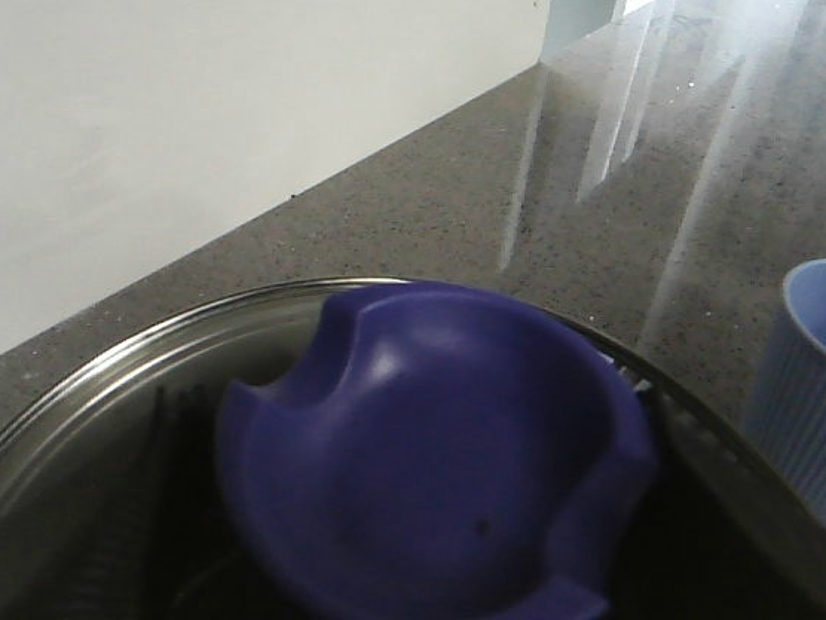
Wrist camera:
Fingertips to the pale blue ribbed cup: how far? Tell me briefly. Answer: approx 223 mm
